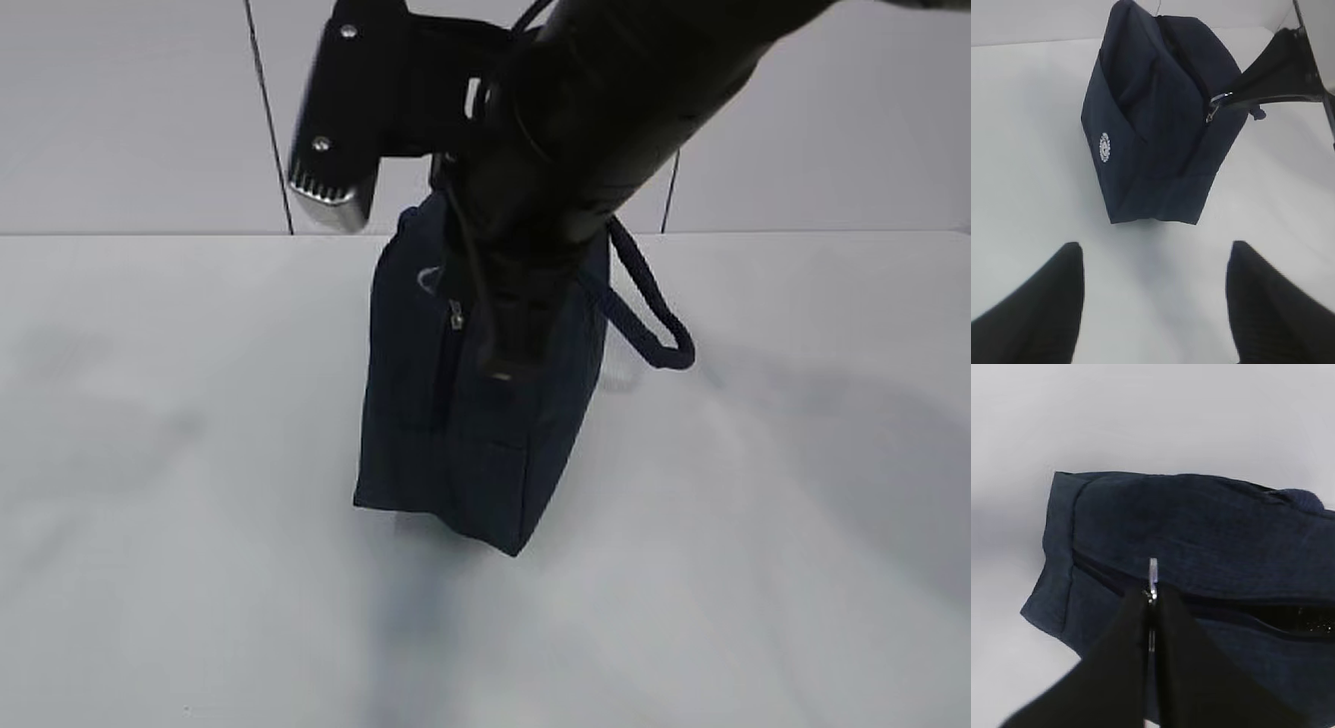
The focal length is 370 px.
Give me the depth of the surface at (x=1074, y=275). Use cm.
Depth: 10.3 centimeters.
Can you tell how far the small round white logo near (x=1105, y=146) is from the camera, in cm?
Around 42.2 centimeters.
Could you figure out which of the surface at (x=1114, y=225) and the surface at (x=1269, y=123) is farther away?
The surface at (x=1269, y=123) is farther.
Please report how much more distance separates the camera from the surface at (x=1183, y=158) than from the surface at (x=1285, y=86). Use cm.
I'd say 11.4 centimeters.
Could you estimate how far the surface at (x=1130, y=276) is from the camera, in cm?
I'd say 44.0 centimeters.
